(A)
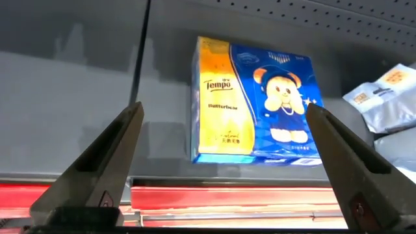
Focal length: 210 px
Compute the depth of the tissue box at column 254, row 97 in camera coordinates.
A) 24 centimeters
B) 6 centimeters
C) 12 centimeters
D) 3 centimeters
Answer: A
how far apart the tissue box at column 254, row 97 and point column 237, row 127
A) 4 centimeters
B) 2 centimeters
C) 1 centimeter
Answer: A
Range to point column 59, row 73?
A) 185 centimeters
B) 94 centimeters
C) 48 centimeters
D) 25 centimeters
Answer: D
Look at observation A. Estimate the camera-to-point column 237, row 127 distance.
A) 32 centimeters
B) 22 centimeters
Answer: B
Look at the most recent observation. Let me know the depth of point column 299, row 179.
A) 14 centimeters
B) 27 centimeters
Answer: B
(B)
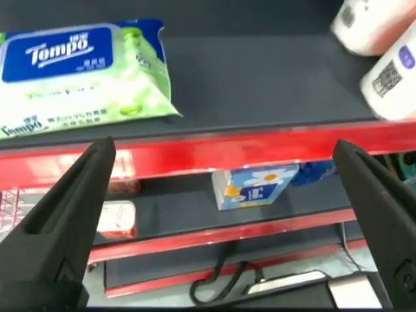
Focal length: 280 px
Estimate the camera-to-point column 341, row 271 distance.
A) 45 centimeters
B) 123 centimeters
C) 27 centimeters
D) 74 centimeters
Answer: B
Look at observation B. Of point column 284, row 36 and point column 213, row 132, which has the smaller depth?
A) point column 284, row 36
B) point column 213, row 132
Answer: B
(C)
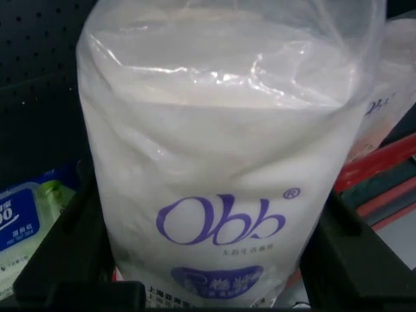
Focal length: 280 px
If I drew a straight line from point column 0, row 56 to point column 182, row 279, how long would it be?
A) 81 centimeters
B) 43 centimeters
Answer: B
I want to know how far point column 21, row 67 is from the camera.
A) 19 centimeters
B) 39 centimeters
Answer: B
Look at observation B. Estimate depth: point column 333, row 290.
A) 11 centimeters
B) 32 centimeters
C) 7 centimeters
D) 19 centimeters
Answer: B
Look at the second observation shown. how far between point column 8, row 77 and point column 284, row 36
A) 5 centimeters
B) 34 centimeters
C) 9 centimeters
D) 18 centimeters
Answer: B
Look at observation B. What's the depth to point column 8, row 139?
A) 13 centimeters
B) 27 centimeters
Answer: B
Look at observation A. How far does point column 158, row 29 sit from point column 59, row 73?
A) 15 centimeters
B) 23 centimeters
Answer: A
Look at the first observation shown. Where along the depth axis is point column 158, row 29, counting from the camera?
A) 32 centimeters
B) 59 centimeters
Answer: A
